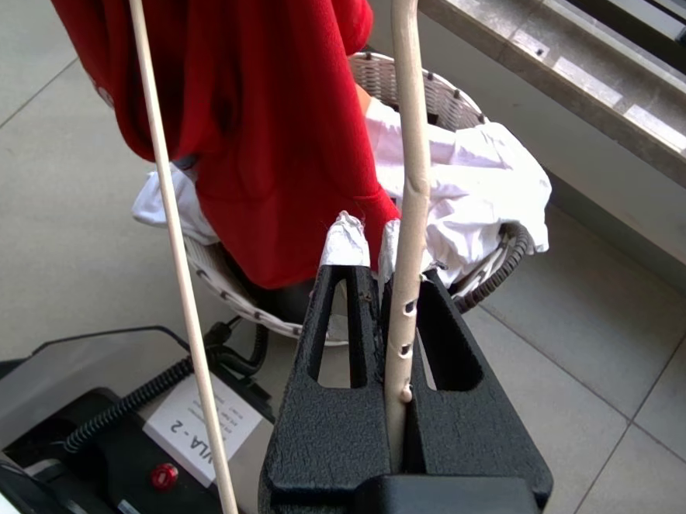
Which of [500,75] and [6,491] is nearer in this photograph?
[6,491]

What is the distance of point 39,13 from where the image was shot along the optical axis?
1.01 meters

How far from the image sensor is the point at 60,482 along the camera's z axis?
1.450 feet

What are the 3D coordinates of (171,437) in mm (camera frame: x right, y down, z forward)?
(-193, 202, 564)

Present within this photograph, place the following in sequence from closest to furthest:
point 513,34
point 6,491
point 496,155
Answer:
point 6,491, point 496,155, point 513,34

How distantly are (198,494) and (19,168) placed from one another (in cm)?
70.8

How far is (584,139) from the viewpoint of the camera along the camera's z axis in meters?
0.74

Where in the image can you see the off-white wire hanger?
(410, 167)

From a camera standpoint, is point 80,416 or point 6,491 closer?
point 6,491

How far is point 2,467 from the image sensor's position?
1.247ft

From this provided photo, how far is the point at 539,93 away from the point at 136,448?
2.284 feet

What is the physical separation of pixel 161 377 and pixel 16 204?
55.9cm

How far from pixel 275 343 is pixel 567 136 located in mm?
547

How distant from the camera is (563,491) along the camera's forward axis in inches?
31.30

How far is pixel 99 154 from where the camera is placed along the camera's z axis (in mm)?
926

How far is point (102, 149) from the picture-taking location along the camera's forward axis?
0.93 meters

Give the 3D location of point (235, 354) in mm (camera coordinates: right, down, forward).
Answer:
(-138, 124, 648)

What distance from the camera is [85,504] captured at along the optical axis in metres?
0.42
